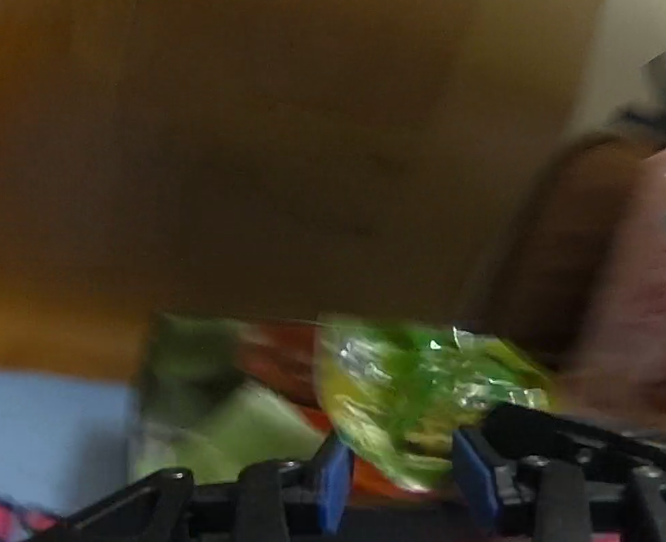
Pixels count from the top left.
[request] Is the spot at pixel (374, 310) more in the foreground than the spot located at (419, 390)? Return a boolean.
[reply] False
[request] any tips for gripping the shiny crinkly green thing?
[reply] Pinch it gently and keep the grip light, since the thin wrapper could crush or slip.
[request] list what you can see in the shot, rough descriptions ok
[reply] Black gripper with blue pads, shiny green wrapper, green and red items, brown surface, light blue surface
[request] Give the depth of the spot at pixel (487, 300) relative to the camera.
[reply] 392 mm
[request] The spot at pixel (486, 98) — depth?
[reply] 281 mm
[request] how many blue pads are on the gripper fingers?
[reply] There are two blue pads, one on each finger.
